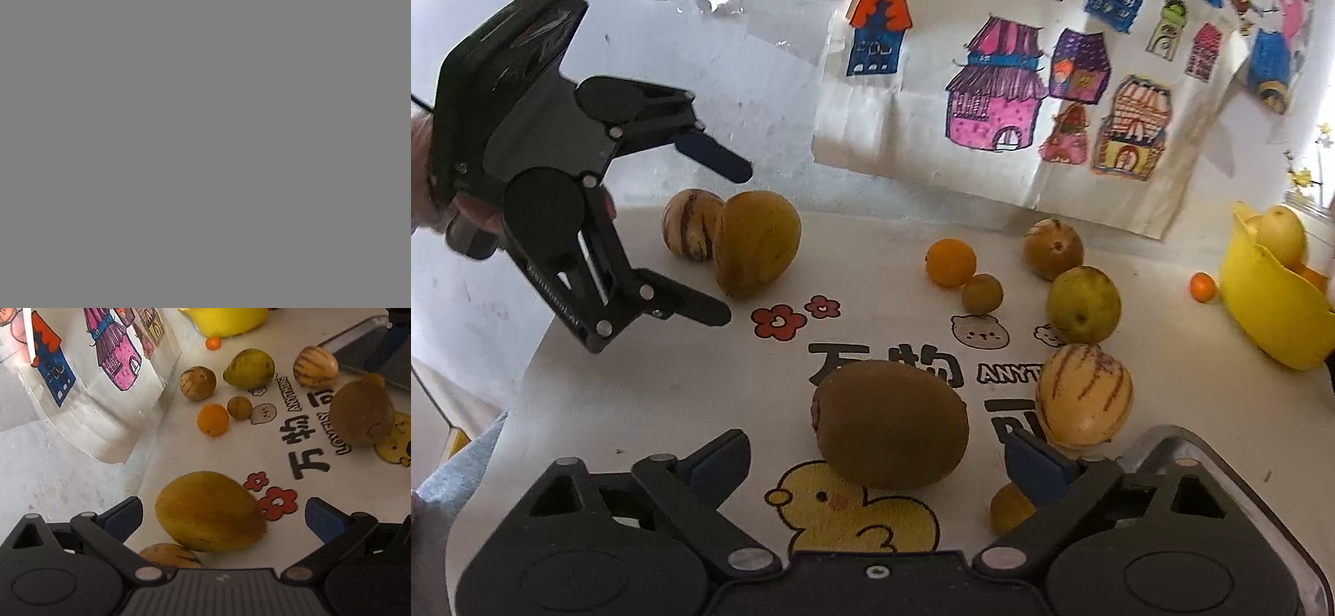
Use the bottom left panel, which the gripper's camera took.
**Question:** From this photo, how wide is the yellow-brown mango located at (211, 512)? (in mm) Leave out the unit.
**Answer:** 69

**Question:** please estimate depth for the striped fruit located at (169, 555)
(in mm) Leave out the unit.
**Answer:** 136

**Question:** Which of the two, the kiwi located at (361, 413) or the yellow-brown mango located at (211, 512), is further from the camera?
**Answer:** kiwi

